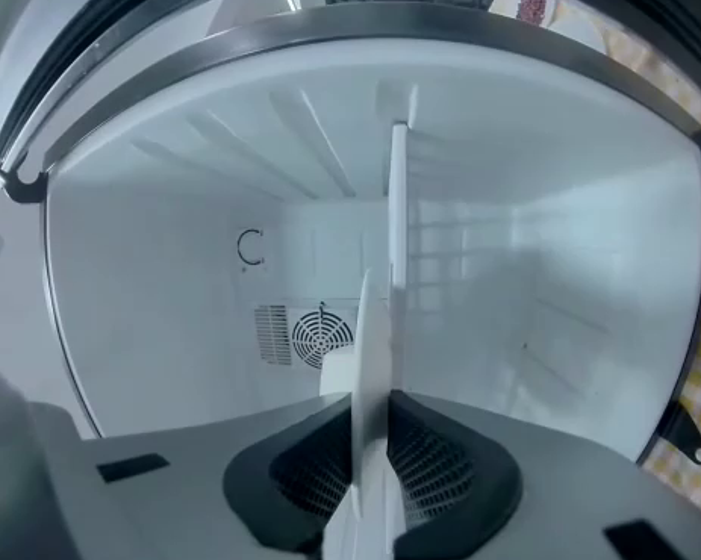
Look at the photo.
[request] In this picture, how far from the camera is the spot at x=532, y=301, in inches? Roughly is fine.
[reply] The depth is 8 in.
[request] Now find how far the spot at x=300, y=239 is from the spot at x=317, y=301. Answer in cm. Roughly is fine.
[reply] Around 8 cm, point to point.
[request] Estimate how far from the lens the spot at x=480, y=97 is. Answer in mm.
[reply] Roughly 65 mm.
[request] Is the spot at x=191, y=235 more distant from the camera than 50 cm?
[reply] no
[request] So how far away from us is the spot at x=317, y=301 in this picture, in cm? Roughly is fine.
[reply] Around 29 cm.
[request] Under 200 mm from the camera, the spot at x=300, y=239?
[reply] no
